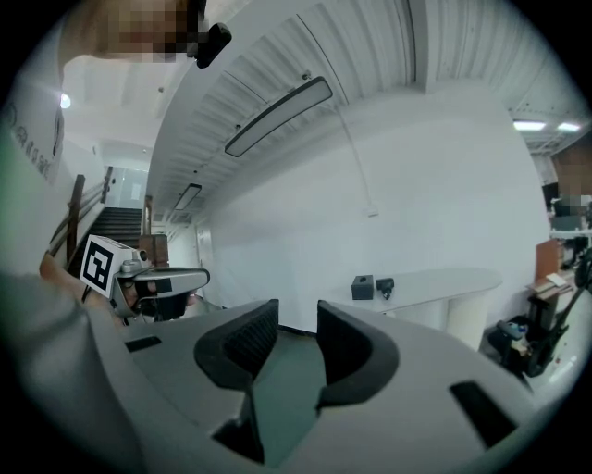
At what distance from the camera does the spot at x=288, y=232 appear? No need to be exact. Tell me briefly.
Approximately 1.6 m.
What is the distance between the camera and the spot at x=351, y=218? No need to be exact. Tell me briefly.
I'd say 1.2 m.
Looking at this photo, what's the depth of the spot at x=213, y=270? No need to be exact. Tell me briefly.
Looks like 2.9 m.
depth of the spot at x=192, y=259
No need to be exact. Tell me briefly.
Roughly 3.8 m from the viewpoint.
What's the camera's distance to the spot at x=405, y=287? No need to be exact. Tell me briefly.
Its depth is about 0.7 m.
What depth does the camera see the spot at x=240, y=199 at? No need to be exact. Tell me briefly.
It's roughly 2.2 m from the lens.
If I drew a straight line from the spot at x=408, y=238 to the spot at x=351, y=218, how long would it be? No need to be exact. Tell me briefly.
0.5 m or so.
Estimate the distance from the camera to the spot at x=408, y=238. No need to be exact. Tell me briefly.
I'd estimate 0.9 m.
